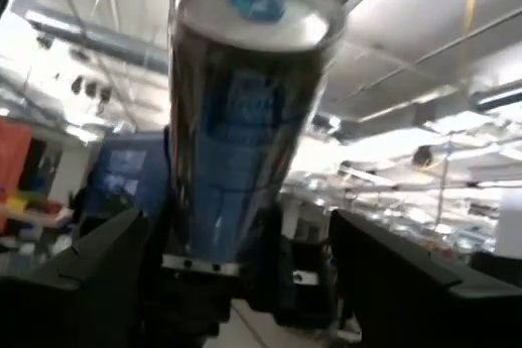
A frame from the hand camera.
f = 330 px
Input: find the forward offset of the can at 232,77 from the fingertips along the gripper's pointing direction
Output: I'd say 1.0 centimeters.
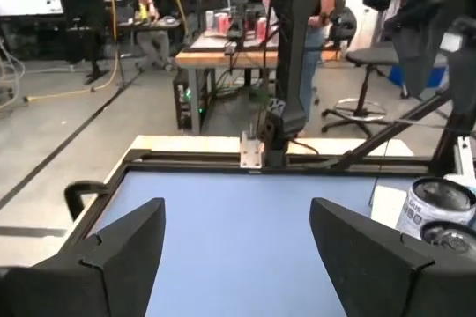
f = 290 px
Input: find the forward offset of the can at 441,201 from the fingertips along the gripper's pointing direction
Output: I'd say 16.5 centimeters.
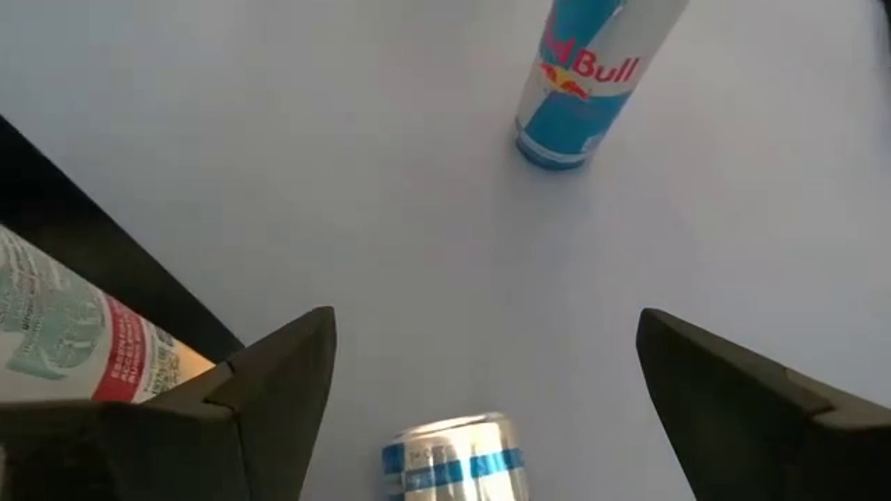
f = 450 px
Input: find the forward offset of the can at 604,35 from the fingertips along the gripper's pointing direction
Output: I'd say 11.0 centimeters.
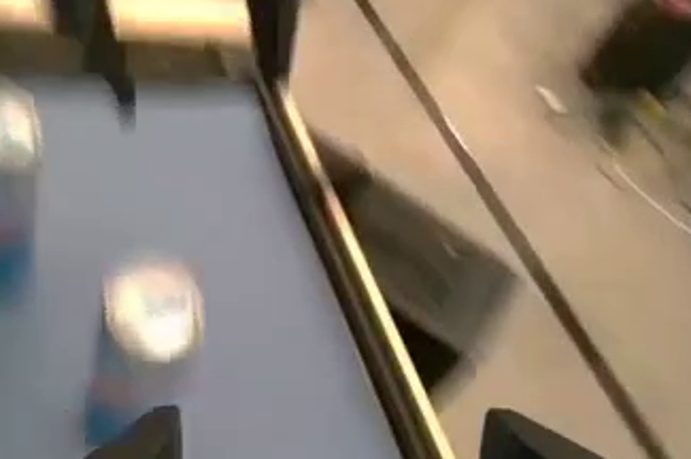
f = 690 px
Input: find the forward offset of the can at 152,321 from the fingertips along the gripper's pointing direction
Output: I'd say 23.0 centimeters.
